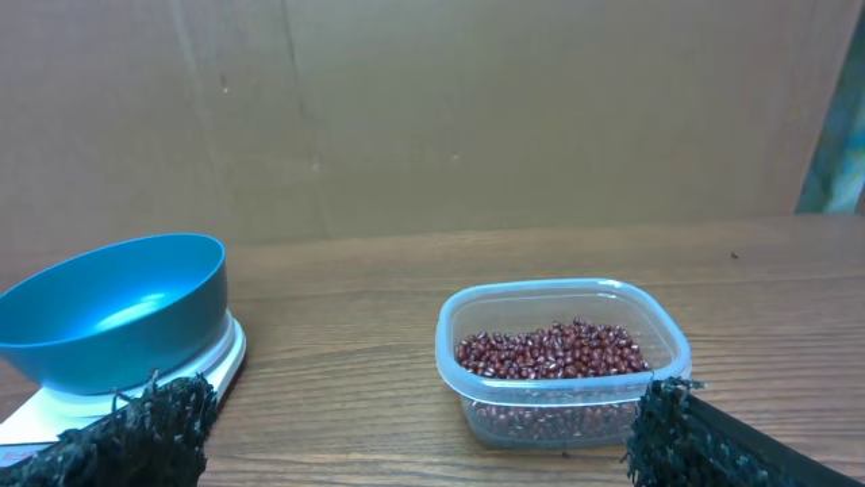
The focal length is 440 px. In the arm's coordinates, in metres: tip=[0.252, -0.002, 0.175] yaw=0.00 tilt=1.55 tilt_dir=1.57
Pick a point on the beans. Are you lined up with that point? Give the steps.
Beans: at (548, 353)
Going straight down, the gripper lands: below the picture
Gap right in the picture: about 0.075 m
Gap up in the picture: about 0.179 m
Picture right, in the arm's axes = (cos(yaw), sin(yaw)) = (cos(0.00), sin(0.00)) = (1.000, 0.000)
Picture up, in the arm's axes = (-sin(yaw), cos(yaw)) = (0.000, 1.000)
Move = gap right * picture right + gap up * picture up = 0.075 * (1.000, 0.000) + 0.179 * (0.000, 1.000) = (0.075, 0.179) m
Target = tip + move = (0.252, -0.002) + (0.075, 0.179) = (0.327, 0.177) m
Distance to move = sqrt(0.075^2 + 0.179^2) = 0.194 m
Lined up (within 0.02 m)? 0.194 >= 0.02, so no
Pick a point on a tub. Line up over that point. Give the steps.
Tub: at (557, 287)
Going straight down, the gripper lands: below the picture
Gap right in the picture: about 0.094 m
Gap up in the picture: about 0.229 m
Picture right, in the arm's axes = (cos(yaw), sin(yaw)) = (cos(0.00), sin(0.00)) = (1.000, 0.000)
Picture up, in the arm's axes = (-sin(yaw), cos(yaw)) = (0.000, 1.000)
Move = gap right * picture right + gap up * picture up = 0.094 * (1.000, 0.000) + 0.229 * (0.000, 1.000) = (0.094, 0.229) m
Target = tip + move = (0.252, -0.002) + (0.094, 0.229) = (0.346, 0.227) m
Distance to move = sqrt(0.094^2 + 0.229^2) = 0.248 m
Lined up before moving (within 0.02 m)? 0.248 >= 0.02, so no
